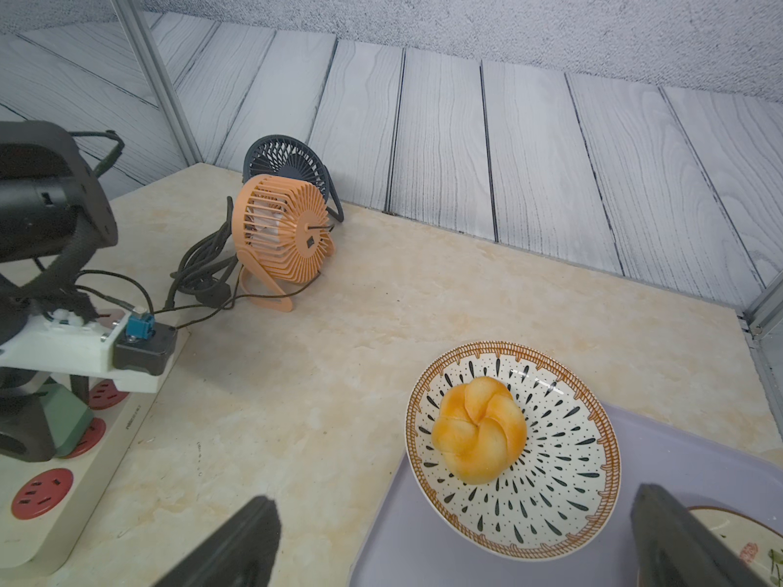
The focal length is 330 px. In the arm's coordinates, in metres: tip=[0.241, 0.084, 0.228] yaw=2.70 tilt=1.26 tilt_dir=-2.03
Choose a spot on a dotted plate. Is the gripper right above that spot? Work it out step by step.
Dotted plate: at (569, 442)
Going straight down, the gripper lands: below the picture
Offset right in the picture ≈ 0.137 m
Offset up in the picture ≈ 0.118 m
Picture right, in the arm's axes = (cos(yaw), sin(yaw)) = (cos(2.70), sin(2.70)) = (-0.904, 0.427)
Picture up, in the arm's axes = (-sin(yaw), cos(yaw)) = (-0.427, -0.904)
Move = offset right * picture right + offset up * picture up = 0.137 * (-0.904, 0.427) + 0.118 * (-0.427, -0.904) = (-0.174, -0.048) m
Target = tip + move = (0.241, 0.084) + (-0.174, -0.048) = (0.067, 0.036) m
Distance to move = sqrt((-0.174)^2 + (-0.048)^2) = 0.180 m
Lined up (within 0.02 m)? 0.180 >= 0.02, so no
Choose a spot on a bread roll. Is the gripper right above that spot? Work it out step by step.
Bread roll: at (480, 432)
Going straight down, the gripper lands: below the picture
Offset right in the picture ≈ 0.044 m
Offset up in the picture ≈ 0.111 m
Picture right, in the arm's axes = (cos(yaw), sin(yaw)) = (cos(2.70), sin(2.70)) = (-0.904, 0.427)
Picture up, in the arm's axes = (-sin(yaw), cos(yaw)) = (-0.427, -0.904)
Move = offset right * picture right + offset up * picture up = 0.044 * (-0.904, 0.427) + 0.111 * (-0.427, -0.904) = (-0.087, -0.082) m
Target = tip + move = (0.241, 0.084) + (-0.087, -0.082) = (0.154, 0.002) m
Distance to move = sqrt((-0.087)^2 + (-0.082)^2) = 0.120 m
Lined up (within 0.02 m)? 0.120 >= 0.02, so no
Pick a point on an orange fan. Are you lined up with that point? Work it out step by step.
Orange fan: at (285, 229)
Going straight down, the gripper lands: below the picture
Offset right in the picture ≈ -0.184 m
Offset up in the picture ≈ 0.319 m
Picture right, in the arm's axes = (cos(yaw), sin(yaw)) = (cos(2.70), sin(2.70)) = (-0.904, 0.427)
Picture up, in the arm's axes = (-sin(yaw), cos(yaw)) = (-0.427, -0.904)
Move = offset right * picture right + offset up * picture up = -0.184 * (-0.904, 0.427) + 0.319 * (-0.427, -0.904) = (0.030, -0.367) m
Target = tip + move = (0.241, 0.084) + (0.030, -0.367) = (0.271, -0.283) m
Distance to move = sqrt(0.030^2 + (-0.367)^2) = 0.368 m
Lined up (within 0.02 m)? 0.368 >= 0.02, so no
